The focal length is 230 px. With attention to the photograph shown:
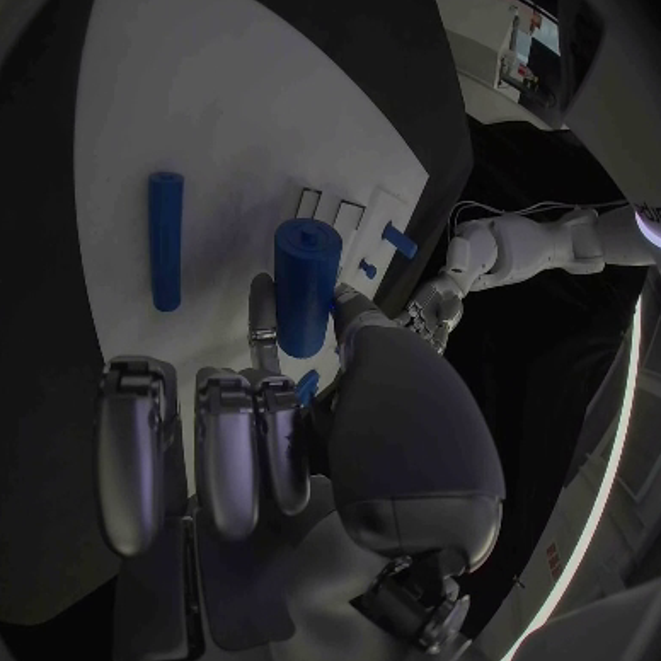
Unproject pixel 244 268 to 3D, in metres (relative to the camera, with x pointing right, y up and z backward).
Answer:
(-0.055, 0.033, -0.140)

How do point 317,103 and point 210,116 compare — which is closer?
point 210,116

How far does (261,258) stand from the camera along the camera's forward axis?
0.147 metres

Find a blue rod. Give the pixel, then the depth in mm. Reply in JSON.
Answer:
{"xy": [164, 239], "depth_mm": 76}

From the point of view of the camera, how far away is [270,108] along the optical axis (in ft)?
0.310

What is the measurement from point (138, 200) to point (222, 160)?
1.65 inches

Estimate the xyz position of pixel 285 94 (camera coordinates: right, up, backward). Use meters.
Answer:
(-0.021, 0.100, -0.096)

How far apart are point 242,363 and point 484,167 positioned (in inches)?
56.84

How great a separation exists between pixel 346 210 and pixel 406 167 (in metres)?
0.138

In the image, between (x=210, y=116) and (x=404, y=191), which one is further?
(x=404, y=191)

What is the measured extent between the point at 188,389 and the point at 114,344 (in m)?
0.070

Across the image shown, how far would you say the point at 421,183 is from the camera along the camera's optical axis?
30.8cm

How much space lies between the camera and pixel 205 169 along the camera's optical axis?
0.087 meters

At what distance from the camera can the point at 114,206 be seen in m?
0.061

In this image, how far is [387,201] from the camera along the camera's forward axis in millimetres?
240

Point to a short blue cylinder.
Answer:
(302,287)

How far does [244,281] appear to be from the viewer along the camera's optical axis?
0.480 feet

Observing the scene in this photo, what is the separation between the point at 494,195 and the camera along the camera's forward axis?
0.972 meters

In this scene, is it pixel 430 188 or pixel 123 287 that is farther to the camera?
pixel 430 188
